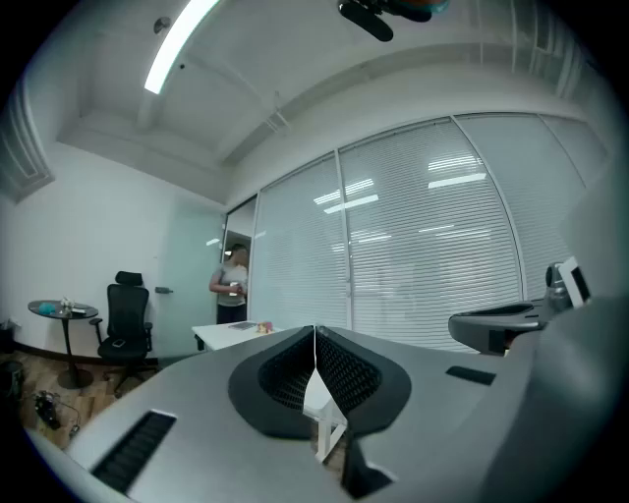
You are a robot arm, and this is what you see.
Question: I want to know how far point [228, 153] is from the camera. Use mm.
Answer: Its depth is about 2207 millimetres.

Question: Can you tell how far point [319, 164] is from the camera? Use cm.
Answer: Its depth is about 140.0 centimetres.

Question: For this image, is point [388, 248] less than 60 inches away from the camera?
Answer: yes

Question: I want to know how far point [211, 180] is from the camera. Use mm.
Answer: I'd say 2211 millimetres.

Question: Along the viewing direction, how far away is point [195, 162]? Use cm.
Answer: I'd estimate 192.6 centimetres.

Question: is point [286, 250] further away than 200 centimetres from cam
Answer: no

